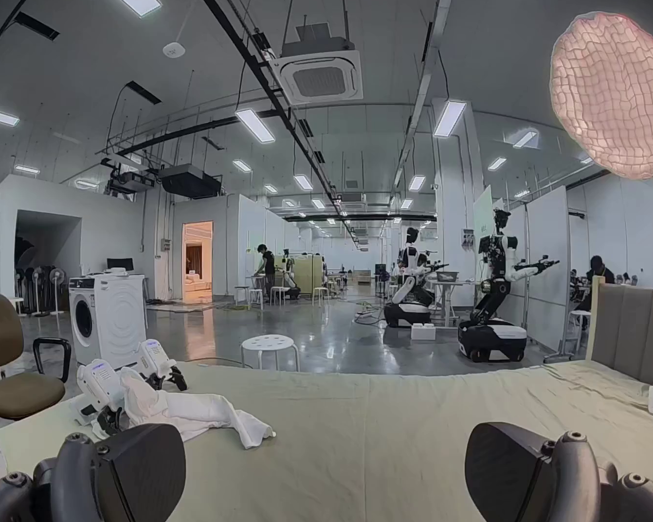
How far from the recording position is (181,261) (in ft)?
22.671

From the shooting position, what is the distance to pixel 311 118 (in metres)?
6.495

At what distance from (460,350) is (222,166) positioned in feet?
23.854

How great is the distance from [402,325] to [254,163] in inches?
240.49

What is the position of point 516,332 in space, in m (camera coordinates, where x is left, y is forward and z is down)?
(-1.841, 2.190, 0.638)

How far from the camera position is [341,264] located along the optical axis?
723.3 centimetres

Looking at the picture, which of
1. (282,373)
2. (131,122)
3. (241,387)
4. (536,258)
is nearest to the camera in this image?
(241,387)

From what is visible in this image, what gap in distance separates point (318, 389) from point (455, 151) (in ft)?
21.114

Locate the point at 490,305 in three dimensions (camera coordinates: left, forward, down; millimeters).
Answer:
(-1617, 2388, 398)

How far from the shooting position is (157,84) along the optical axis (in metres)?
4.540

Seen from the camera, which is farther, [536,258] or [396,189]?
[396,189]

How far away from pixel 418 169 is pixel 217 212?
17.716 ft

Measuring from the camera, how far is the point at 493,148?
19.810 feet

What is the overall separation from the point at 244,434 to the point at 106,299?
212.5 centimetres

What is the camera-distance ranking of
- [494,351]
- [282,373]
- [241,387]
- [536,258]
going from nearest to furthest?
[241,387]
[282,373]
[494,351]
[536,258]

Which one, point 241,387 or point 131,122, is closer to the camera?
point 241,387

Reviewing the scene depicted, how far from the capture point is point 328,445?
1.655ft

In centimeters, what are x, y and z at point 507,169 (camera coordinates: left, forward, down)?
(-505.4, 647.2, -273.2)

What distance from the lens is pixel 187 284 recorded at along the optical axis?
6937mm

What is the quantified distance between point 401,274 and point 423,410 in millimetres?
3615

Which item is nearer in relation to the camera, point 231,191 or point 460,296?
point 460,296

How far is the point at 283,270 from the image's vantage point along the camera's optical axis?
22.593 feet

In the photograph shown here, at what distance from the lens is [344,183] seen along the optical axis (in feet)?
26.457
